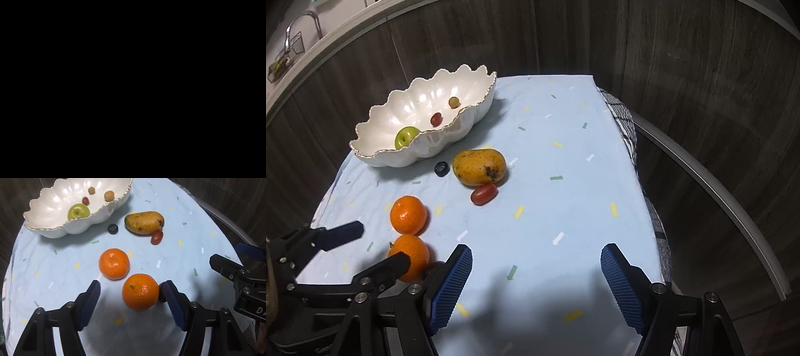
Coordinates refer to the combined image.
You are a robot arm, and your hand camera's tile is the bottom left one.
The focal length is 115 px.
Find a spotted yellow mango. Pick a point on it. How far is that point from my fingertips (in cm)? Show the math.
Where the fingertips would meet: at (131, 282), depth ≈ 13.1 cm
Spotted yellow mango: at (144, 222), depth ≈ 19.5 cm
Ahead = object depth − fingertip depth = 19.5 − 13.1 = 6.4 cm
Right of the fingertips ≈ 2.2 cm
Down from the fingertips ≈ -8.6 cm
Distance = √(ahead² + right² + down²) = √(6.4² + 2.2² + (-8.6)²) = 10.9 cm
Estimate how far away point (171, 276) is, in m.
0.169
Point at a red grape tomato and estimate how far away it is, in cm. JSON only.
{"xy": [156, 236], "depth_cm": 19.9}
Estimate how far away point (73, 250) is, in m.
0.201
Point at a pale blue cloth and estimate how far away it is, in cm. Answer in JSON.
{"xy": [180, 229], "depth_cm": 22.2}
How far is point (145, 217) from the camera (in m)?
0.197
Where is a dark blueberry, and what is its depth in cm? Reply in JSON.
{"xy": [112, 228], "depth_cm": 21.6}
